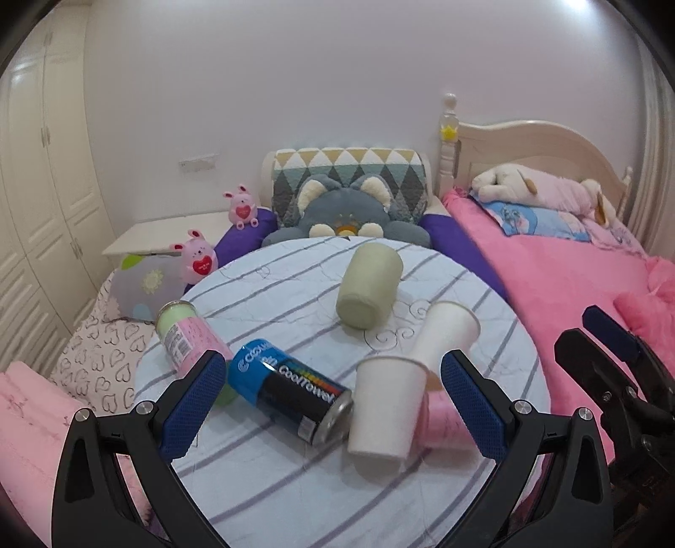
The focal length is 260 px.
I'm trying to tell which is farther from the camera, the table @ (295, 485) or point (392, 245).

Point (392, 245) is further.

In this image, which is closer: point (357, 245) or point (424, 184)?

Point (357, 245) is nearer the lens.

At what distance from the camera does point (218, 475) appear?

Depth: 17.4 cm.

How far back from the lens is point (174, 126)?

Around 104.1 cm.

